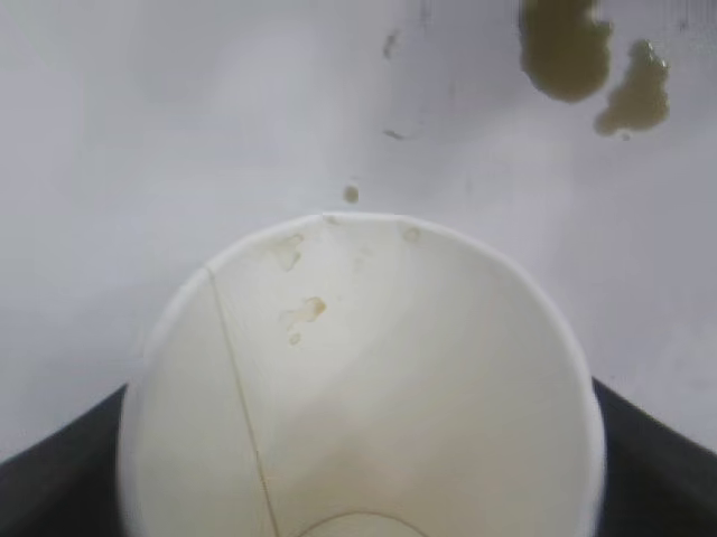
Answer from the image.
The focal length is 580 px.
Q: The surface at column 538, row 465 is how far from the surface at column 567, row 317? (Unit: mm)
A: 144 millimetres or so.
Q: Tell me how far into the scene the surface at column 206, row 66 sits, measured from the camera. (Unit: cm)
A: 25.0 centimetres or so.
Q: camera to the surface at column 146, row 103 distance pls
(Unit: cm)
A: 25.9 centimetres, roughly.
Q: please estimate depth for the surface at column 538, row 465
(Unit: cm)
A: Roughly 10.8 centimetres from the viewpoint.
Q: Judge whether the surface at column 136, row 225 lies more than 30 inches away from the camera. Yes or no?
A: No.
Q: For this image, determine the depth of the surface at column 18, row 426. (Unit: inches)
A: Close to 11.9 inches.
